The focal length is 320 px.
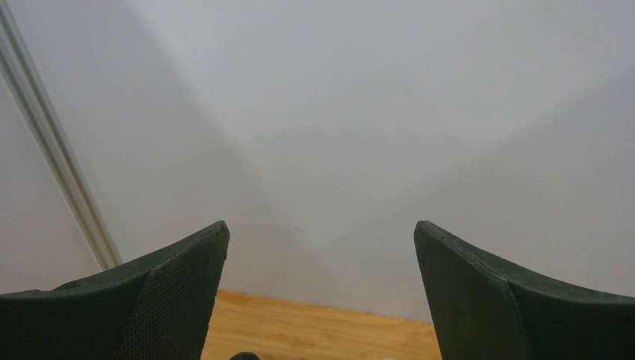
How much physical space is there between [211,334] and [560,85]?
739mm

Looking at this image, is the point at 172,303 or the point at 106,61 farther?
the point at 106,61

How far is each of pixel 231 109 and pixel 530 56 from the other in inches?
16.37

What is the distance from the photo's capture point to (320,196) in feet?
1.861

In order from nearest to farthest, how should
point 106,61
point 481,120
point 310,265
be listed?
point 481,120
point 106,61
point 310,265

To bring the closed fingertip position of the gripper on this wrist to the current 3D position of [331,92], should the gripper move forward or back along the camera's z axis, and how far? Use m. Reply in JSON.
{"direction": "forward", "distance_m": 0.314}

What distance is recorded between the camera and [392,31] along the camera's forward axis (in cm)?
40.8

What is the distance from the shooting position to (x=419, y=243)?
14.3cm

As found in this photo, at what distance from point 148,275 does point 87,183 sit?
693 mm

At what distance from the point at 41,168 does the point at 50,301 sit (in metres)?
0.681

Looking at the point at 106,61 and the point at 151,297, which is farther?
the point at 106,61

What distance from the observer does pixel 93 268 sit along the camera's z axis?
0.700 m

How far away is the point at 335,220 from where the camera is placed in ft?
1.944

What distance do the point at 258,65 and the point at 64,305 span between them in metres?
0.449

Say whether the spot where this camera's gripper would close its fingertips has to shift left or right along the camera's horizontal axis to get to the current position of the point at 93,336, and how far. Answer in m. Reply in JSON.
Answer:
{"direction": "left", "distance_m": 0.043}

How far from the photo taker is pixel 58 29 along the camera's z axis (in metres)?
0.471

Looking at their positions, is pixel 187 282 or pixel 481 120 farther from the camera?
pixel 481 120

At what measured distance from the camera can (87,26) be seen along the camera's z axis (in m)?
0.463

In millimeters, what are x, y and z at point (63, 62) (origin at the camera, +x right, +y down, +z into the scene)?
(-406, -188, 499)

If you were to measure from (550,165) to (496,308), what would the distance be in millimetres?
493

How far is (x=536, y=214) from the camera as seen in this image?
20.66 inches

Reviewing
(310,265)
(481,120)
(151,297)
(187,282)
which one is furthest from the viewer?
(310,265)

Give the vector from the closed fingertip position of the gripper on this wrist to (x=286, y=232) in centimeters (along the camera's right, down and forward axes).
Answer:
(-7.0, 7.6, 47.7)

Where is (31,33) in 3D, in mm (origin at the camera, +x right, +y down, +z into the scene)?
(-439, -225, 481)

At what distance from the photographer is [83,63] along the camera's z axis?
1.625 ft

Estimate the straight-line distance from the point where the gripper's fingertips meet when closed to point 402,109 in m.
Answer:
0.355

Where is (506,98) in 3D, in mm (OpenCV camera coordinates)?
(247, -114, 431)
